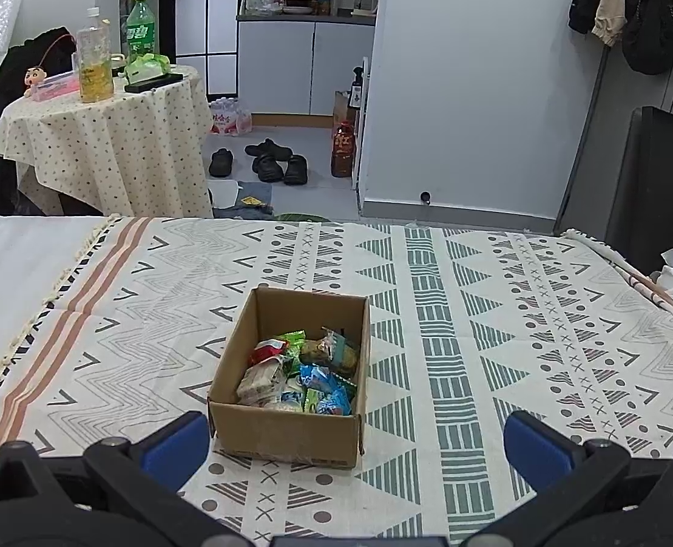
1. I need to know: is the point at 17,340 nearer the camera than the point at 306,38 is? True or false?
true
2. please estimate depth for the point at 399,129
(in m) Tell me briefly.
The point at 399,129 sits about 1.78 m away.
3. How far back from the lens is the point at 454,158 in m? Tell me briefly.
It's 1.83 m away.
